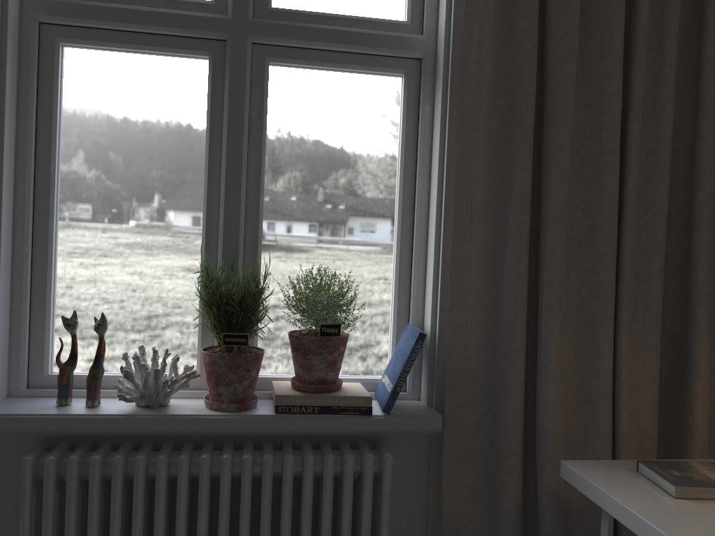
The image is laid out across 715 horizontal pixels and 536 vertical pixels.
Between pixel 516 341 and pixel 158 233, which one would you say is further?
pixel 158 233

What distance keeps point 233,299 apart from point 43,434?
53 centimetres

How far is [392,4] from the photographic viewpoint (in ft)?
5.57

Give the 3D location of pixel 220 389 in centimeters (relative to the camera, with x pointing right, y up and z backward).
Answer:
(-33, -30, -149)

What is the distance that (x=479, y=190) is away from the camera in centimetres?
152

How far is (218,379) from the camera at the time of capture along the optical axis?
1482 mm

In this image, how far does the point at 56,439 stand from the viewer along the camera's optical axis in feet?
4.86

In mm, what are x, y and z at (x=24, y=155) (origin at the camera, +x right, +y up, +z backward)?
(-815, 269, -1515)

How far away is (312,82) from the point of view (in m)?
1.67

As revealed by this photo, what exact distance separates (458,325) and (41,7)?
128 centimetres

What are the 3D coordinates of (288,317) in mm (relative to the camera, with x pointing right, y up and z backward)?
(-188, -141, -1677)

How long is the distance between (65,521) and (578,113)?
1541 millimetres

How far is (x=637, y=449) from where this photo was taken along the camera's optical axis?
1549 mm

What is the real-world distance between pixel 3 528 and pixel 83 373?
1.29 feet

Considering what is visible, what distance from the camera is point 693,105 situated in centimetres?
162

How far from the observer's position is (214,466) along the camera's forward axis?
1.45 meters

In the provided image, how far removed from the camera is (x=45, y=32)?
1.54 m

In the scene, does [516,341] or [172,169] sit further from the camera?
[172,169]

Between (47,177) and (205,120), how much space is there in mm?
417

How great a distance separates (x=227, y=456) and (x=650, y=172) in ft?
4.11

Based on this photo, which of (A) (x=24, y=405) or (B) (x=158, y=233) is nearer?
(A) (x=24, y=405)
